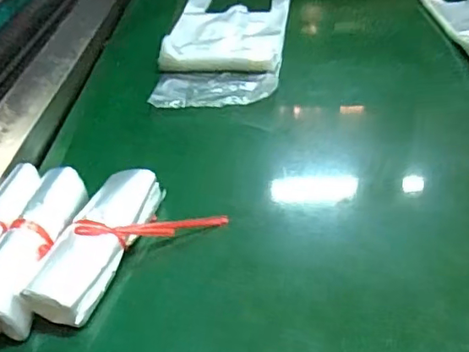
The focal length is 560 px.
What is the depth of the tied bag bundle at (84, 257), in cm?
61.1
